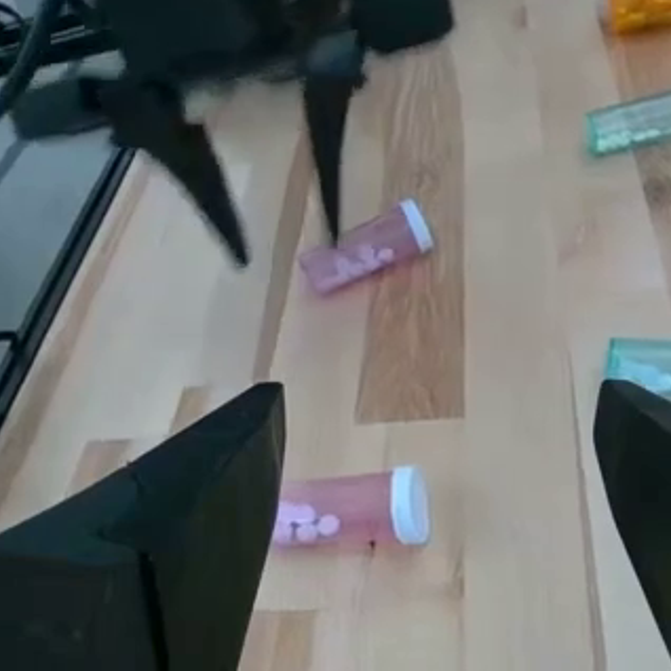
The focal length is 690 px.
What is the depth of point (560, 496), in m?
0.24
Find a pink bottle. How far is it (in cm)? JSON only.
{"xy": [387, 239], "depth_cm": 33.7}
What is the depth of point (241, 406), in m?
0.10
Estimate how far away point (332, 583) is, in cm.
24.3
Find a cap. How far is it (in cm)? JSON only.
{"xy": [410, 520], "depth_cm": 23.2}
